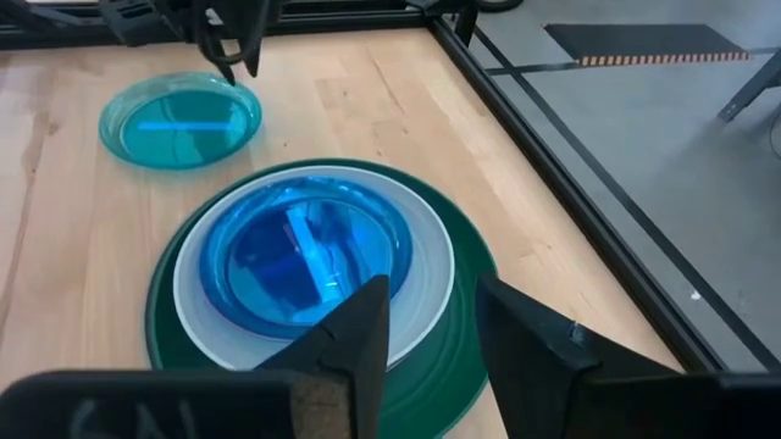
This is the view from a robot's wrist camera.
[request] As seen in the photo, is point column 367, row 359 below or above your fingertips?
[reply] below
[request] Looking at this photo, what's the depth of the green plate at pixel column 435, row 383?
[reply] 10.0 inches
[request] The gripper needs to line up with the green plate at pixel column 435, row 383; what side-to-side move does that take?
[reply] right: 0.6 inches
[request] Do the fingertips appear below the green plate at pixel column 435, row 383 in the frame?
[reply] no
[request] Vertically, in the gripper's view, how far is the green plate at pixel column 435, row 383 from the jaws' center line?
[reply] down: 5.1 inches
